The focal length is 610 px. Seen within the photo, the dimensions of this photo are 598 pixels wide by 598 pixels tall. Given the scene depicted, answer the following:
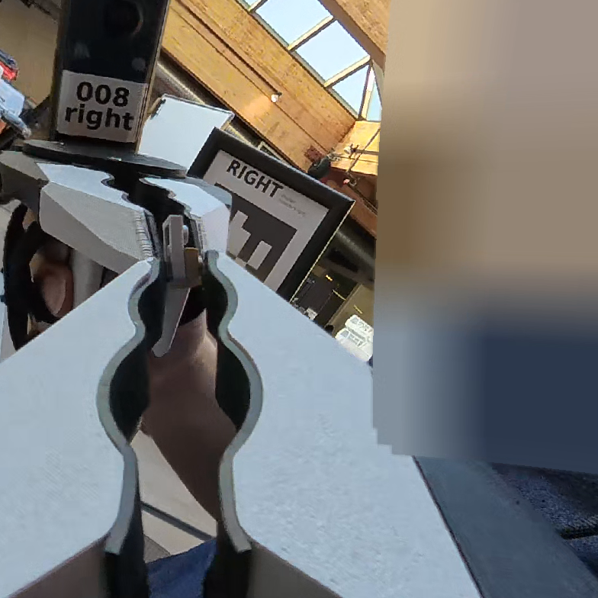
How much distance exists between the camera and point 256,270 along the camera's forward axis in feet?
2.84

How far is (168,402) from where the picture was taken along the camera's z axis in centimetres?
31.7

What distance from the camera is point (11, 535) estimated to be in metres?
0.07

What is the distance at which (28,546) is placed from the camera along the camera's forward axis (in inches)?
2.56

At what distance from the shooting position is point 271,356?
10.0 centimetres

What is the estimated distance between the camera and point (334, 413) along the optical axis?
9.0 centimetres

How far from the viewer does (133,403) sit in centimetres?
10.2

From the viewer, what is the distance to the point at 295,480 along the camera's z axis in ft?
0.26

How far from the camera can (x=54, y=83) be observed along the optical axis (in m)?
0.26
